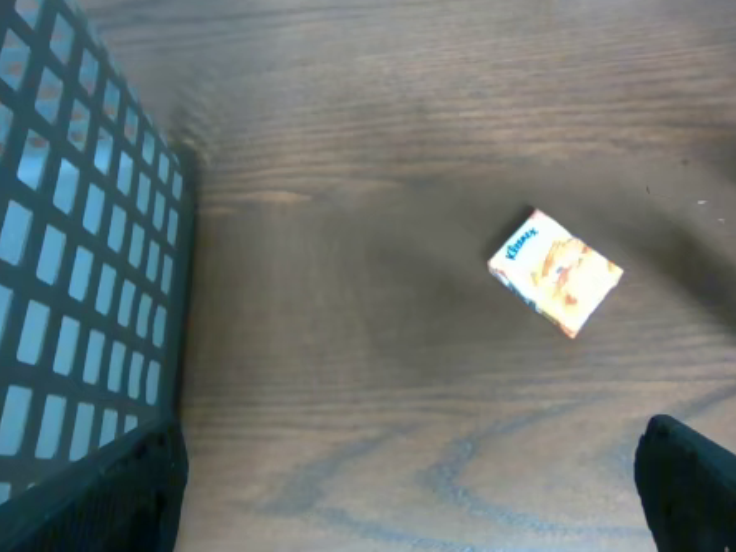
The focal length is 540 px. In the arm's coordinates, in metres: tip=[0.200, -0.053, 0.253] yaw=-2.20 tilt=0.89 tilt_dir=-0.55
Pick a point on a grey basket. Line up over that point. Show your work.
Grey basket: pixel (35, 204)
Going straight down, the gripper lands at: (451, 484)
Gap right in the picture ≈ -0.176 m
Gap up in the picture ≈ 0.109 m
Picture right, in the arm's axes = (cos(yaw), sin(yaw)) = (cos(-2.20), sin(-2.20)) = (-0.589, -0.808)
Picture up, in the arm's axes = (-sin(yaw), cos(yaw)) = (0.808, -0.589)
Move = gap right * picture right + gap up * picture up = -0.176 * (-0.589, -0.808) + 0.109 * (0.808, -0.589) = (0.192, 0.078) m
New position = tip + move = (0.200, -0.053) + (0.192, 0.078) = (0.392, 0.025) m
Length of the move = sqrt(0.192^2 + 0.078^2) = 0.207 m
Lined up before the move (within 0.02 m)? 0.207 >= 0.02, so no
